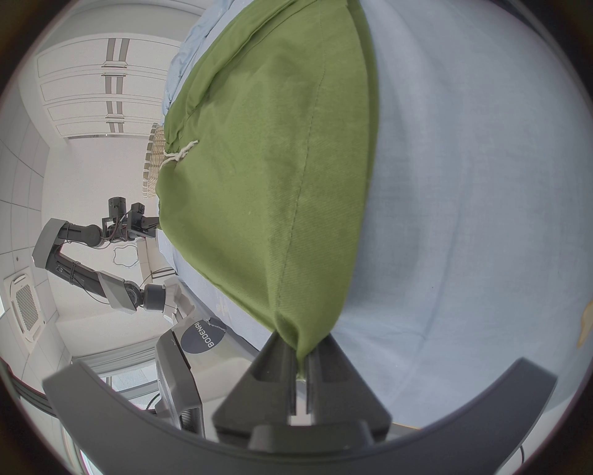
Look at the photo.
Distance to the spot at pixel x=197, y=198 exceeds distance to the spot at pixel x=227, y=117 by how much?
roughly 5.8 centimeters
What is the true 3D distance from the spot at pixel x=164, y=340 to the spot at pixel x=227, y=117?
roughly 32.2 centimeters
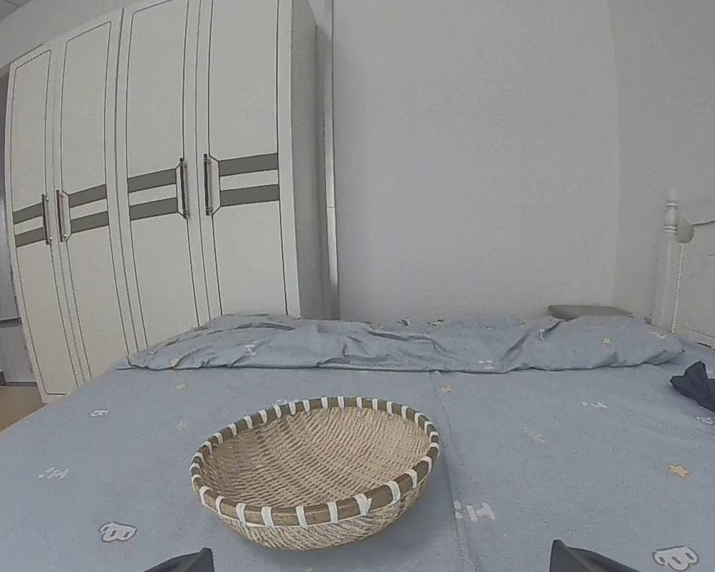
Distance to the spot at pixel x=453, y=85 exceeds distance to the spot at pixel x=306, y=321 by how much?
roughly 56.5 centimeters
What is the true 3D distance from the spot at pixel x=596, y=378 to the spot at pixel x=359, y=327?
roughly 63.6 centimeters
